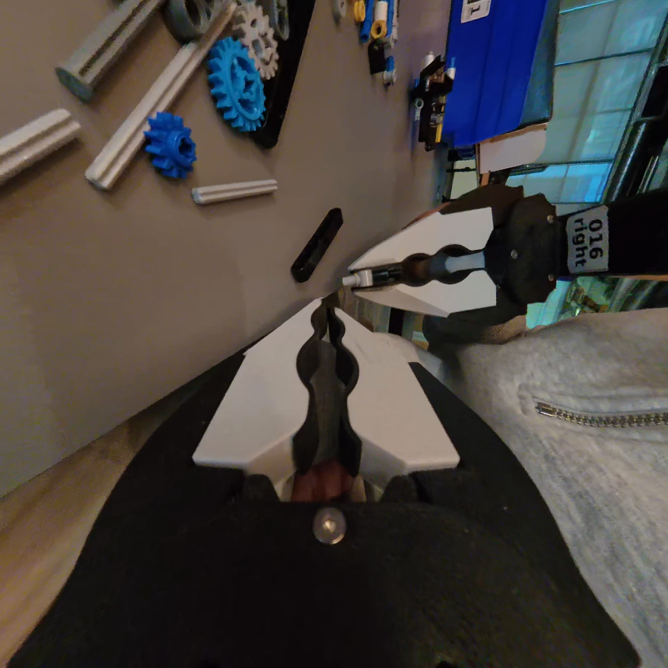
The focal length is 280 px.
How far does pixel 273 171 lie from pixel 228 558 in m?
0.13

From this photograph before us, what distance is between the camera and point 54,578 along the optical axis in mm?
70

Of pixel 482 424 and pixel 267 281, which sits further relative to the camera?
pixel 267 281

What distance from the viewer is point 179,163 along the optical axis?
0.238ft

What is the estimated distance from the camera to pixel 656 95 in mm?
3786

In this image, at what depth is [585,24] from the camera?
14.240 ft

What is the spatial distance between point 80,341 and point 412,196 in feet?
1.21

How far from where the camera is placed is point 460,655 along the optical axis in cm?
3.7

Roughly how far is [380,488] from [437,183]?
0.55 meters

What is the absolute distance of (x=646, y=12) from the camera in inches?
157.76

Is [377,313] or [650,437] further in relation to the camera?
[377,313]

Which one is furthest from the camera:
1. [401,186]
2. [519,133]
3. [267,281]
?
[519,133]

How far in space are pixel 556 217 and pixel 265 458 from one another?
24.6 cm

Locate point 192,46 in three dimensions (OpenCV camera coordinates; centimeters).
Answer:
(-3.7, -7.6, 7.4)

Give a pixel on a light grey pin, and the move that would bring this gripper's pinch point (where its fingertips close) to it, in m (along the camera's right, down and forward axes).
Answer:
(358, 279), offset (0.013, -0.016, 0.002)

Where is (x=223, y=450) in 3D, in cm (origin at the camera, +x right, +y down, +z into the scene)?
(-2.6, 2.8, 6.7)

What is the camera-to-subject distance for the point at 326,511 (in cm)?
5.2

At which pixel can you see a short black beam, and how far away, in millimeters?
(317, 246), 147 millimeters

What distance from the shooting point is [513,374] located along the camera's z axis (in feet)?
0.83
